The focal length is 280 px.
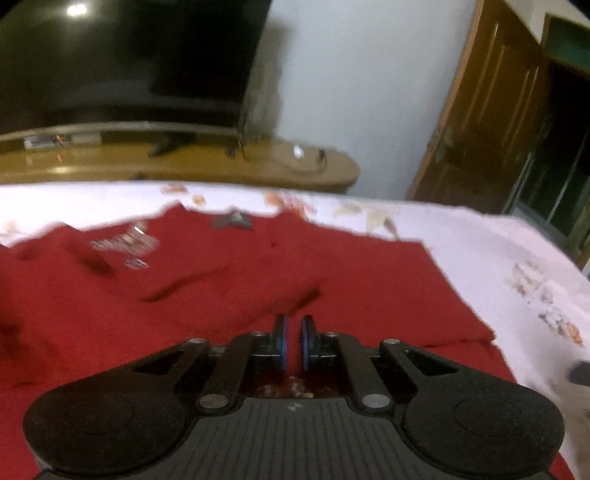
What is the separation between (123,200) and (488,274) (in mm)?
533

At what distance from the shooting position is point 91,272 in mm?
167

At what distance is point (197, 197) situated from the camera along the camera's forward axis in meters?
0.308

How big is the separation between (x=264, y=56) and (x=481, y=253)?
0.929 meters

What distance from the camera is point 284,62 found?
2.804 feet

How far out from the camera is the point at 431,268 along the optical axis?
29.8 cm

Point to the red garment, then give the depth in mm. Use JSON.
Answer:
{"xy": [229, 288], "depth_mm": 202}

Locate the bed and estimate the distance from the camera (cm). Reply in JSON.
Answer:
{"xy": [498, 251], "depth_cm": 47.6}

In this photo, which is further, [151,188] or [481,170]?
[481,170]

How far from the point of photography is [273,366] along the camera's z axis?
9.9 centimetres

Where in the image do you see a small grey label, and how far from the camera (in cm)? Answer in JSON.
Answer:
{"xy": [232, 222], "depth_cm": 27.6}

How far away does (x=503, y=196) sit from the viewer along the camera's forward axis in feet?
5.081

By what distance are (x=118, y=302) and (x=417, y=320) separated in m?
0.237

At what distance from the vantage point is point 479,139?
3.895ft

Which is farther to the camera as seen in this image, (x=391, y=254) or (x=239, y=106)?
(x=239, y=106)

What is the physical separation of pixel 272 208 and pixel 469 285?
0.290 m

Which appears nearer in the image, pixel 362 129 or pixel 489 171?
pixel 362 129

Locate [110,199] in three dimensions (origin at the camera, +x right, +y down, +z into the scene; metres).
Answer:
(-0.208, -0.059, 0.255)

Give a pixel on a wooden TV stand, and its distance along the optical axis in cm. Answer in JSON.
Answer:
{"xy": [184, 166], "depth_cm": 59.3}

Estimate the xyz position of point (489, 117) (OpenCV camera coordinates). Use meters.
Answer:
(1.069, -0.748, 1.114)

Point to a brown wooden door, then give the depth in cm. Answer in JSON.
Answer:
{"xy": [490, 111], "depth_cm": 108.7}

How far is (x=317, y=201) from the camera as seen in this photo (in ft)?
1.299
